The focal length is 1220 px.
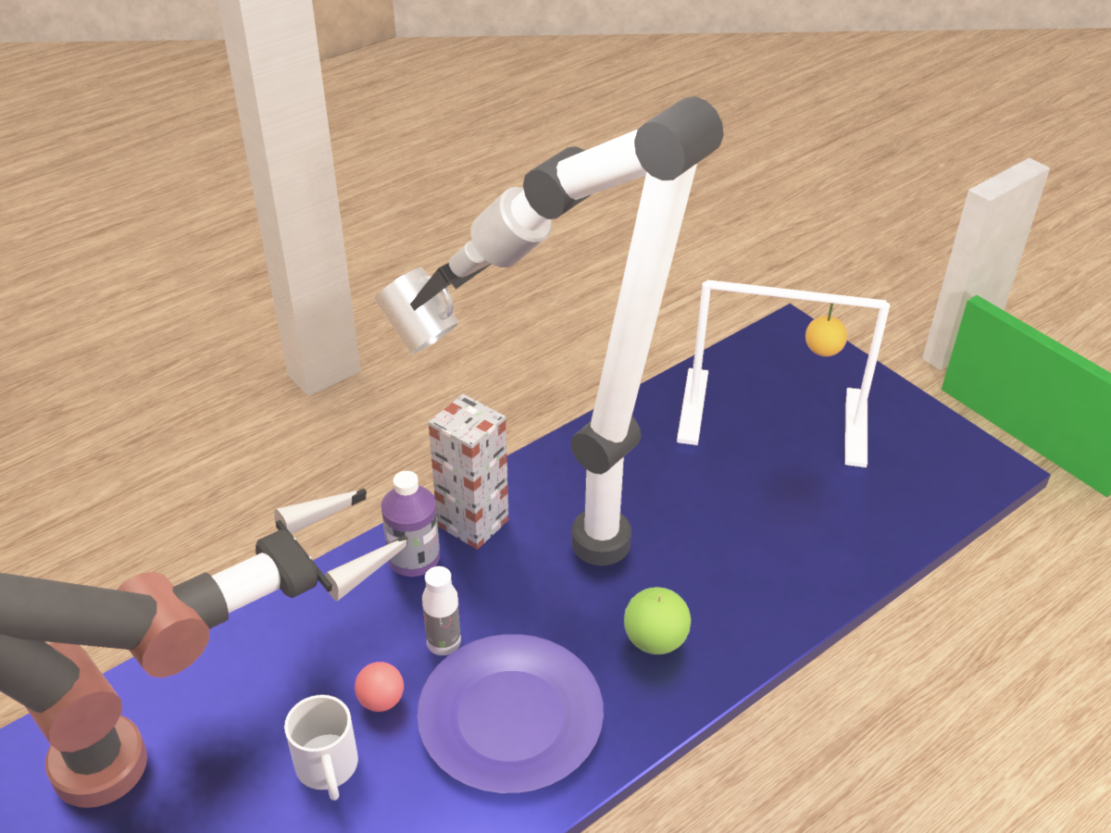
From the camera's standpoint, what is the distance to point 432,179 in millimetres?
3604

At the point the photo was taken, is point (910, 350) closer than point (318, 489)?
No

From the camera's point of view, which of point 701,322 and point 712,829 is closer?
point 701,322

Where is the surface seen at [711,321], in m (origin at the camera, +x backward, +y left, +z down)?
(-3.115, -0.398, -0.242)

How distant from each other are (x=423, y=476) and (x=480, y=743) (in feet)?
4.365

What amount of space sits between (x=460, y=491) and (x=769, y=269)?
6.259 ft

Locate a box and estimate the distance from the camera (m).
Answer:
[469, 470], 1.535 m

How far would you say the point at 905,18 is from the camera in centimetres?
432.1

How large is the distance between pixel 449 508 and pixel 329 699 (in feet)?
1.102

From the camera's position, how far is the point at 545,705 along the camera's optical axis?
1.449 m

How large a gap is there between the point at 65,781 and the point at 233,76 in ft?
4.980

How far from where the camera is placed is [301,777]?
1367 millimetres

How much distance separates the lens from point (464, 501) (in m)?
1.584

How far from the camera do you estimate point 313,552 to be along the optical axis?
99.88 inches

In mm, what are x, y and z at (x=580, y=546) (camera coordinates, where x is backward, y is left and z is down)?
(-1603, -32, 171)

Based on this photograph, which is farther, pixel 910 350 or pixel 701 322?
pixel 910 350

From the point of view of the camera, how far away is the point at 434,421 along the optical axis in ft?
5.024

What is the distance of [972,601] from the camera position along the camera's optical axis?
8.053 feet
